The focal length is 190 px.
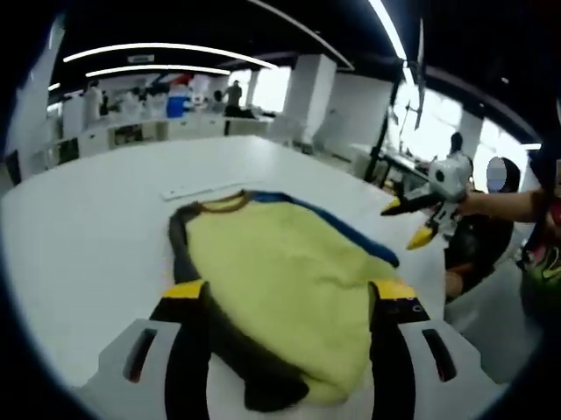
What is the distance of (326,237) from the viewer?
0.343 m

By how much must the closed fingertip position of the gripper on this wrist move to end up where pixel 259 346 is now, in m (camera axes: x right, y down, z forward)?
(-0.025, 0.088, 0.020)

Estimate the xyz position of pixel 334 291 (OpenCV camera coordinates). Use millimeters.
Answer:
(67, 124, 242)

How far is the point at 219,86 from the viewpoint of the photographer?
531.2cm

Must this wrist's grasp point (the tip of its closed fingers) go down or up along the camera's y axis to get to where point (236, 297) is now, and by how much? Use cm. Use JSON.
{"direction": "down", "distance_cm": 5.7}

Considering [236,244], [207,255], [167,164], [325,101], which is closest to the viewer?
[207,255]

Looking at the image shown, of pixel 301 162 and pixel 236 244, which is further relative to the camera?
pixel 301 162

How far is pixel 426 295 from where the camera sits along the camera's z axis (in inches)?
9.97

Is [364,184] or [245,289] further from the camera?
[364,184]

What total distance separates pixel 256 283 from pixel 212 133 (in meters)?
2.363

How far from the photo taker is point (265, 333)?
15.9cm

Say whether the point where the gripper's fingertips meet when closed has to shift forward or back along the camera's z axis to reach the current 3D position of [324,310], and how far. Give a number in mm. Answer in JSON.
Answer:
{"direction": "forward", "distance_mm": 88}

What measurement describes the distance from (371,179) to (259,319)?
1014mm

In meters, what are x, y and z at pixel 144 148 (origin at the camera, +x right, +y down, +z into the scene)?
(-0.656, -0.263, 0.636)

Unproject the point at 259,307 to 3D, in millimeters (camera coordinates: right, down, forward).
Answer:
(-32, 118, 191)

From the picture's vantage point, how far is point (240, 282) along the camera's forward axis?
0.715ft

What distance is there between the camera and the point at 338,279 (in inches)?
10.37

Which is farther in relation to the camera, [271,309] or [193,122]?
[193,122]

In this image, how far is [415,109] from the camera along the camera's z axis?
1373 mm

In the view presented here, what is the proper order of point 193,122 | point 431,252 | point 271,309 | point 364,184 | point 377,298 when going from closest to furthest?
point 377,298, point 271,309, point 431,252, point 364,184, point 193,122

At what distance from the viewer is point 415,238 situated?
10.56 inches

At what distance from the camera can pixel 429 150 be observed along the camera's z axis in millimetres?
3325

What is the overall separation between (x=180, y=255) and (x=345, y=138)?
5.030 m

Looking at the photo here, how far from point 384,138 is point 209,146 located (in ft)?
2.951

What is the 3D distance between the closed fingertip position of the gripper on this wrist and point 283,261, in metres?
0.156

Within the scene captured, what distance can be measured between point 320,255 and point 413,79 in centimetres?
469.4

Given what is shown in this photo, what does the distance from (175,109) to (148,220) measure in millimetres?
2208
